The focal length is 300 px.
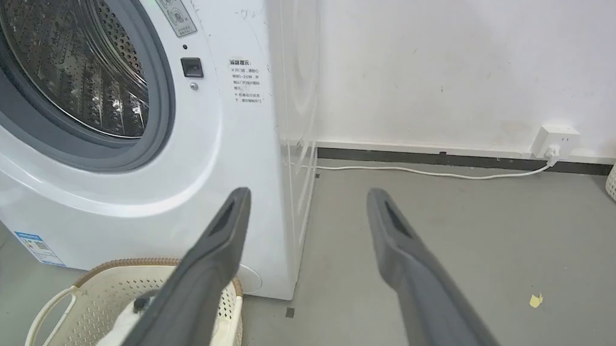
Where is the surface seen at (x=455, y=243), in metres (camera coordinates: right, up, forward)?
(0.358, -0.172, 0.717)

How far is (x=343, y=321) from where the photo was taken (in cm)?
57.1

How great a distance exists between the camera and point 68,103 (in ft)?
1.700

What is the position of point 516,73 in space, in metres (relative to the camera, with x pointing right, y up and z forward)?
(0.540, 0.260, 0.766)

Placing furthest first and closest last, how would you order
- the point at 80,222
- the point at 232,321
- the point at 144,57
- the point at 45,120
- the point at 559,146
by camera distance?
the point at 559,146 > the point at 80,222 > the point at 45,120 > the point at 232,321 > the point at 144,57

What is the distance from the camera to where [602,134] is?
833mm

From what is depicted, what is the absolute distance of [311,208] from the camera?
32.20 inches

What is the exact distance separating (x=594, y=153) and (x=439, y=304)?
115.5 centimetres

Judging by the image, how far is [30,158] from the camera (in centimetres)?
45.7

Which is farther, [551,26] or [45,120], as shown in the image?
[551,26]

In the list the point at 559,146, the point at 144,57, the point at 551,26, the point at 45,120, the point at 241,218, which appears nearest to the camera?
the point at 241,218

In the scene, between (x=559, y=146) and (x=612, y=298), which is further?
(x=559, y=146)

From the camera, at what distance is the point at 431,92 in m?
0.818

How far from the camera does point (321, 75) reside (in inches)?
32.34

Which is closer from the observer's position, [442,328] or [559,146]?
[442,328]

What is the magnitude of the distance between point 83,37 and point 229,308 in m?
0.592

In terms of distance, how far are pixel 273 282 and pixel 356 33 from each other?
62.8 centimetres

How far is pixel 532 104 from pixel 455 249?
46.8cm

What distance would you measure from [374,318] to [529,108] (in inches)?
27.97

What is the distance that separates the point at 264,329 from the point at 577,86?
3.213 feet

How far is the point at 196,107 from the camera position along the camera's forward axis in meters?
0.358

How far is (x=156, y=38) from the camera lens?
1.041 ft

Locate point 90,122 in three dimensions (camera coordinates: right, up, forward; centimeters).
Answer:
(-40.6, 9.4, 52.6)
